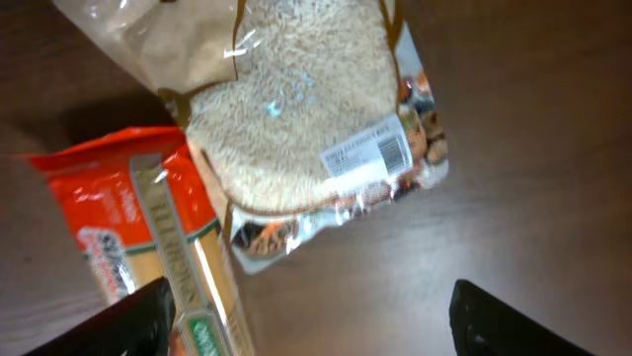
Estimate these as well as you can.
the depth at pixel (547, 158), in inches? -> approximately 8.8 inches
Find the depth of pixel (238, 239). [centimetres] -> approximately 21.0 centimetres
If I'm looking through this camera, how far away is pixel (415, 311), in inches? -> approximately 10.2 inches
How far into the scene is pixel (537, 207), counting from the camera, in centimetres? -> approximately 23.5 centimetres
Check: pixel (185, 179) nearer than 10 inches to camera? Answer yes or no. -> yes
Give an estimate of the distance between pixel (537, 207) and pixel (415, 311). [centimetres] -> approximately 12.3 centimetres
